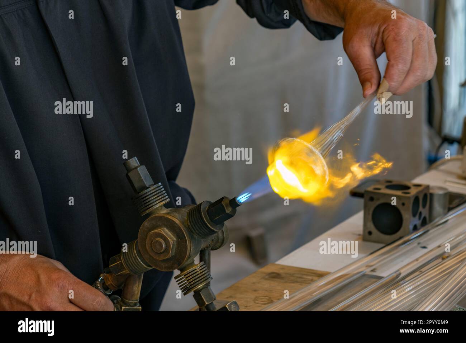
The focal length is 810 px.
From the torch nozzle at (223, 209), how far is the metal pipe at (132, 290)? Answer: Estimated: 19 cm.
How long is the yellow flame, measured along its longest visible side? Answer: Maybe 16 cm.
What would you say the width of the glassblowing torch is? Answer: I'd estimate 19 cm.
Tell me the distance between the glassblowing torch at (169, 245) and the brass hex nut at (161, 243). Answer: 1 cm or so.
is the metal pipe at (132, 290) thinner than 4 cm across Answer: yes
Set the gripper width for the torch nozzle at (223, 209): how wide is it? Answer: I'd estimate 3 cm.
